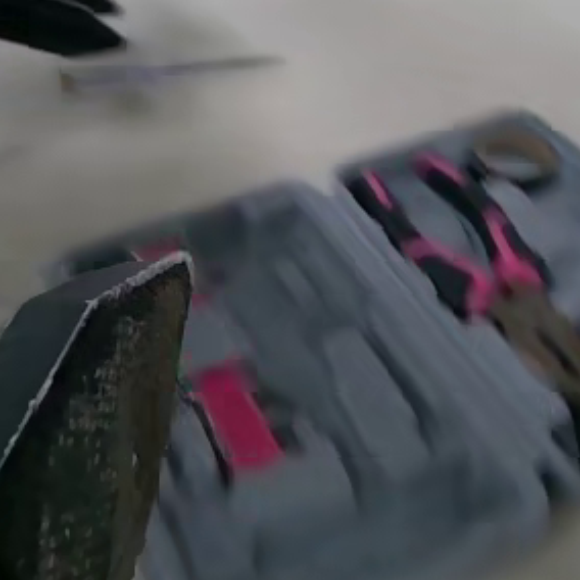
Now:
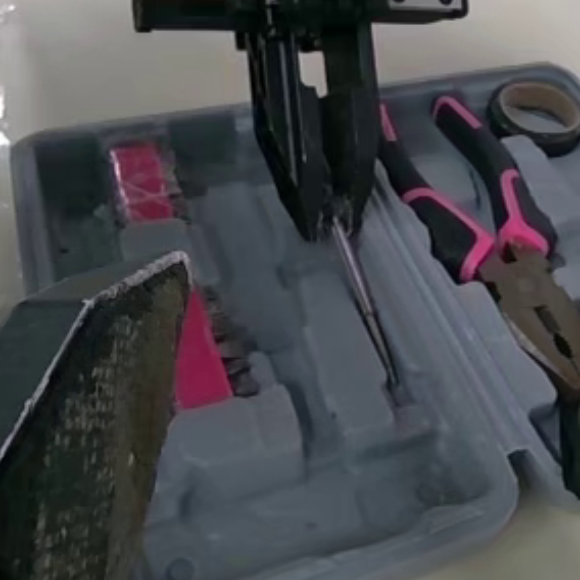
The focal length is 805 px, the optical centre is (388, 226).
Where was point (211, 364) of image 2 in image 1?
[258, 427]
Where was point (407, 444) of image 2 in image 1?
[443, 473]
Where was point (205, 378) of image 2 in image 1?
[254, 441]
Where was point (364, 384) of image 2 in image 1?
[397, 427]
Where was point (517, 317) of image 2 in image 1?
[524, 345]
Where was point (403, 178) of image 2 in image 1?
[401, 237]
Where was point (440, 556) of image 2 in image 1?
[487, 566]
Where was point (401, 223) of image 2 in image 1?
[407, 278]
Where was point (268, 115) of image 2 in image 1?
moved
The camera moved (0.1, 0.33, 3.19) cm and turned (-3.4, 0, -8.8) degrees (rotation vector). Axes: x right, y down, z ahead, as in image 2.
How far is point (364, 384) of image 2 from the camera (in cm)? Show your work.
Same point in image 1: (397, 427)
Lens distortion: small
With the camera's turn undone = (397, 427) rotated by (3.4, 0, 8.8) degrees = (370, 376)
Disparity in y = 376 - 384 = -8 px, too small to triangulate
Estimated depth ≈ 24.7 cm
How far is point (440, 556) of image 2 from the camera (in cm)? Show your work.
Same point in image 1: (487, 566)
Lens distortion: small
With the camera's turn undone = (487, 566) rotated by (3.4, 0, 8.8) degrees = (436, 522)
Disparity in y = 522 - 556 = -34 px
Pixels from centre = 522 - 226 = 296 px
Depth = (focal length · move down - pixels from centre · move ahead) / disparity = (805 · 0.33 - 296 · 3.19) / (-34) = (265.65 - 944.24) / (-34) = -678.59 / (-34) = 20.0 cm
